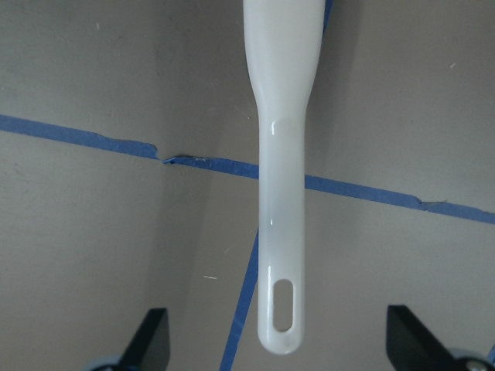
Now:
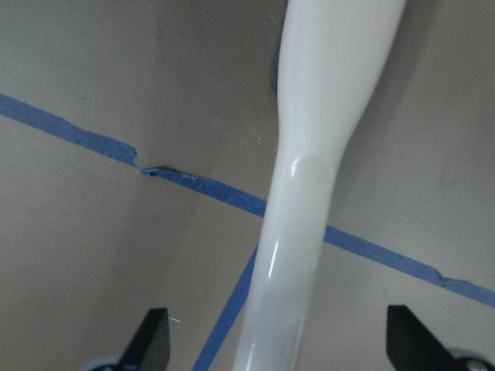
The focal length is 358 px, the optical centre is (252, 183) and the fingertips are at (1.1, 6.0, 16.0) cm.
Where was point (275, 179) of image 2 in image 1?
[263, 144]
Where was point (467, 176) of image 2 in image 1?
[421, 114]
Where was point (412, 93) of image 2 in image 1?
[360, 57]
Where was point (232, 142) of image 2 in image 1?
[228, 125]
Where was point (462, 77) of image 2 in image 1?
[397, 35]
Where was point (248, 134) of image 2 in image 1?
[239, 116]
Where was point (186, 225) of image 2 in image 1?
[206, 198]
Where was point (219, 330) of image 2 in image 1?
[249, 280]
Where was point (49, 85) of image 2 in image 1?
[82, 110]
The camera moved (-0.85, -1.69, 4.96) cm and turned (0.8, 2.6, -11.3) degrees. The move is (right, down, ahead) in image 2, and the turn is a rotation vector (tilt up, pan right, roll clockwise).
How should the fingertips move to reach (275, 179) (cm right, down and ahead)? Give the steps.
Same point in image 1: (263, 144)
Lens distortion: small
Without the rotation = (263, 144) rotated by (-0.8, -2.6, 11.3) degrees = (254, 150)
Parallax in y = 150 - 179 = -29 px
Pixels from centre = 150 - 183 = -33 px
Depth = (focal length * move down - pixels from centre * move ahead) / parallax = (358 * (-1.69) - (-33) * 4.96) / (-29) = (-605.02 - (-163.68)) / (-29) = -441.34 / (-29) = 15.2 cm
Right of the camera = (x - centre x) * depth / focal length = (275 - 252) * 15.2 / 358 = 1.0 cm
Down from the camera = (y - centre y) * depth / focal length = (179 - 183) * 15.2 / 358 = -0.2 cm
From the fingertips = (right, down, depth) - fingertips = (1.0, -0.2, 15.2) - (1.1, 6.0, 16.0) = (-0.1, -6.2, -0.8) cm
If I closed now, would that point be between the fingertips? no
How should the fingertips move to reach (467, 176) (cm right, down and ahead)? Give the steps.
Same point in image 1: (421, 114)
Lens distortion: small
Without the rotation = (421, 114) rotated by (-0.8, -2.6, 11.3) degrees = (411, 153)
Parallax in x = 411 - 467 = -56 px
Pixels from centre = 411 - 252 = 159 px
Depth = (focal length * move right - pixels from centre * move ahead) / parallax = (358 * (-0.85) - 159 * 4.96) / (-56) = (-304.3 - 788.64) / (-56) = -1092.94 / (-56) = 19.5 cm
Right of the camera = (x - centre x) * depth / focal length = (467 - 252) * 19.5 / 358 = 11.7 cm
Down from the camera = (y - centre y) * depth / focal length = (176 - 183) * 19.5 / 358 = -0.4 cm
From the fingertips = (right, down, depth) - fingertips = (11.7, -0.4, 19.5) - (1.1, 6.0, 16.0) = (10.6, -6.4, 3.5) cm
If I closed now, would that point be between the fingertips? no
